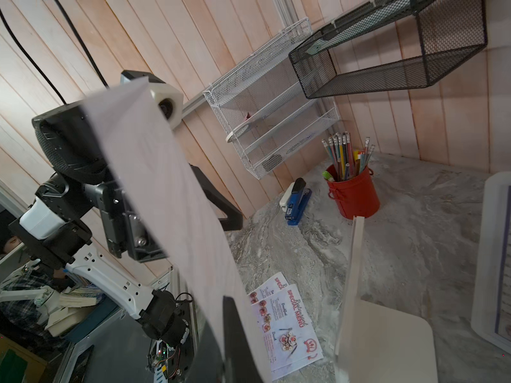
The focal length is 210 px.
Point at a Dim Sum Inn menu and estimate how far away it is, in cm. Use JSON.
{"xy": [279, 311], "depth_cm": 47.6}
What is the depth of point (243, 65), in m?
0.617
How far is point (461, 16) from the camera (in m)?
0.354
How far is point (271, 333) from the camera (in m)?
0.452
